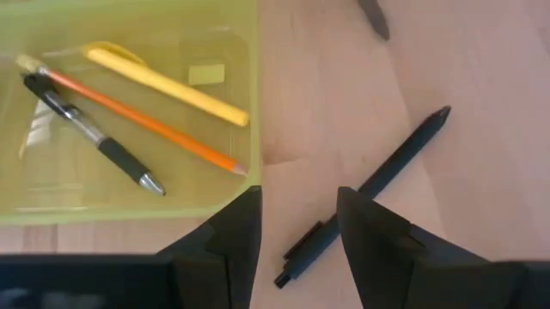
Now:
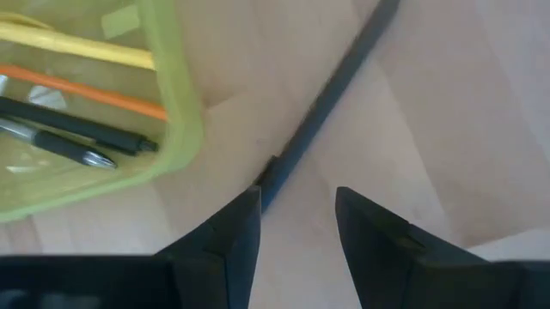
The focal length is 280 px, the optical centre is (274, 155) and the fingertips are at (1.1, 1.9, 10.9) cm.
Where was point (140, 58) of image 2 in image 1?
[225, 111]
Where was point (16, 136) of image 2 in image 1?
[84, 135]
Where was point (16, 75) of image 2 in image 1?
[92, 95]
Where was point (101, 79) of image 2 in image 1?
[176, 116]
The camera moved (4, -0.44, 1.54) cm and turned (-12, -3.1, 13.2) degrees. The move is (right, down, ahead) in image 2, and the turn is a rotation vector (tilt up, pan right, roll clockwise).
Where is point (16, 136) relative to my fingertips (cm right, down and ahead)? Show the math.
Same point in image 1: (84, 135)
Lens distortion: small
Without the rotation = (84, 135) rotated by (12, 3.1, -13.2) degrees = (95, 119)
Disparity in x = 95 - 16 = 79 px
Pixels from centre = 95 - 274 = -179 px
Depth = (focal length * move right - pixels from centre * move ahead) / disparity = (280 * 4 - (-179) * 1.54) / 79 = (1120 - (-275.66)) / 79 = 1395.66 / 79 = 17.7 cm
Right of the camera ≈ -16.5 cm
Down from the camera ≈ -1.2 cm
Offset = (right, down, depth) - fingertips = (-16.5, -1.2, 17.7) - (1.1, 1.9, 10.9) = (-17.6, -3.1, 6.8) cm
Is that point where the fingertips would close? no
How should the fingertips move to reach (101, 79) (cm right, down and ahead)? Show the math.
Same point in image 1: (176, 116)
Lens distortion: small
Without the rotation = (176, 116) rotated by (12, 3.1, -13.2) degrees = (175, 78)
Disparity in x = 175 - 101 = 74 px
Pixels from centre = 175 - 274 = -99 px
Depth = (focal length * move right - pixels from centre * move ahead) / disparity = (280 * 4 - (-99) * 1.54) / 74 = (1120 - (-152.46)) / 74 = 1272.46 / 74 = 17.2 cm
Right of the camera = (x - centre x) * depth / focal length = (101 - 274) * 17.2 / 280 = -10.6 cm
Down from the camera = (y - centre y) * depth / focal length = (79 - 155) * 17.2 / 280 = -4.7 cm
Offset = (right, down, depth) - fingertips = (-10.6, -4.7, 17.2) - (1.1, 1.9, 10.9) = (-11.7, -6.6, 6.3) cm
Is that point where the fingertips would close? no
